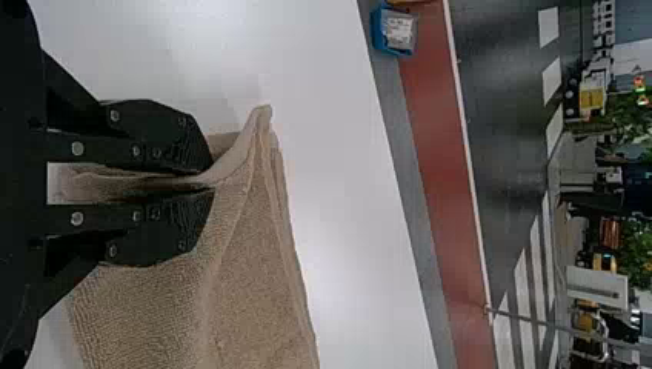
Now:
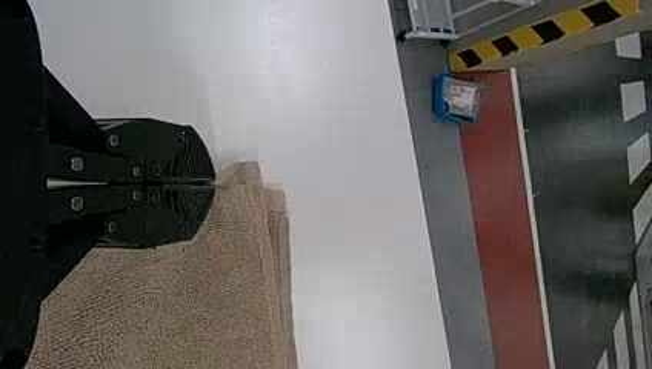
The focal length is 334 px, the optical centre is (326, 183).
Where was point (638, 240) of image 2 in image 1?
[550, 154]
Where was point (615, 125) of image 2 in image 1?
[533, 51]
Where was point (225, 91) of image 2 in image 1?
[211, 28]
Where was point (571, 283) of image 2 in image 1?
[497, 197]
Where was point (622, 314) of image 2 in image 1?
[536, 219]
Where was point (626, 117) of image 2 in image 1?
[542, 43]
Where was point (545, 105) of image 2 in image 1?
[474, 34]
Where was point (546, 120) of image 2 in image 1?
[476, 50]
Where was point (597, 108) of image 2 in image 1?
[519, 35]
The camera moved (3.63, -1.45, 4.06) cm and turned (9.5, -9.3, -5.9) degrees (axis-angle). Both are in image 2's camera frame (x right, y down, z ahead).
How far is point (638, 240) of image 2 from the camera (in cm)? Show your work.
In image 1: (550, 154)
Lens distortion: small
Corrected for the turn = (550, 154) rotated by (-9.5, 9.3, 5.9) degrees = (640, 239)
Parallax in x = 640 - 638 = 2 px, too small to triangulate
Depth: about 503.6 cm
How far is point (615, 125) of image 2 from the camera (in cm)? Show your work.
In image 1: (533, 51)
Lens distortion: small
Corrected for the turn = (533, 51) rotated by (-9.5, 9.3, 5.9) degrees = (615, 125)
Parallax in x = 615 - 615 = 0 px, too small to triangulate
Depth: about 448.6 cm
